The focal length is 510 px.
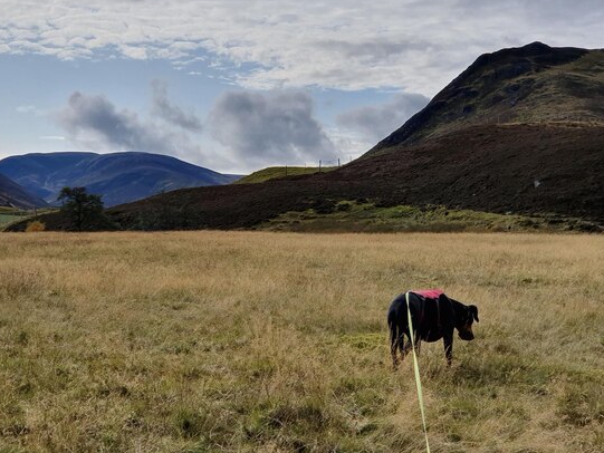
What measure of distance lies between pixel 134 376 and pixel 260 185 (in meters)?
61.3

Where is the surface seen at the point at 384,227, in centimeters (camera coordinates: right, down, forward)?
(730, 5, 4499)

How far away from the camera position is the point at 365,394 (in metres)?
5.98

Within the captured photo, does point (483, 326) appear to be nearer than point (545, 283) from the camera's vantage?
Yes

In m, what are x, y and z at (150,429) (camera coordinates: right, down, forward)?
(-1.45, 1.93, 4.87)

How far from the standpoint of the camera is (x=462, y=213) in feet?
152

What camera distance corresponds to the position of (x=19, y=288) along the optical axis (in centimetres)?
1215

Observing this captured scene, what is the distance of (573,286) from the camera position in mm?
14245

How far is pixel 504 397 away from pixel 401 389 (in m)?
1.22

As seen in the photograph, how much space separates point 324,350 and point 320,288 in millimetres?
4971

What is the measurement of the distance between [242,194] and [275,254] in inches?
1679

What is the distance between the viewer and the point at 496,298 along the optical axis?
12020mm

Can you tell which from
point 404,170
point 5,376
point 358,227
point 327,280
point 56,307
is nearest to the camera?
point 5,376

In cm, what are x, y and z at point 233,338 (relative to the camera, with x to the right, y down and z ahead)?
(-114, 187, 849)

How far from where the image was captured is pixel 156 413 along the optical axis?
516 centimetres

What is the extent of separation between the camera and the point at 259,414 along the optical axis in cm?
521

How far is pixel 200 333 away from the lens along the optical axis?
8888 mm

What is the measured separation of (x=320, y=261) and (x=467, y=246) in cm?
948

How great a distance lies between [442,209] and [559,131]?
76.5 ft

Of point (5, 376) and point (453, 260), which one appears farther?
point (453, 260)

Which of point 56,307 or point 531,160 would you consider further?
point 531,160

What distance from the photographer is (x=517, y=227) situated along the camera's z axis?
39930 mm

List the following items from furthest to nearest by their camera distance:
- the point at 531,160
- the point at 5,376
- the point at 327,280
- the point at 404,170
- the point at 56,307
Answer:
the point at 404,170 → the point at 531,160 → the point at 327,280 → the point at 56,307 → the point at 5,376
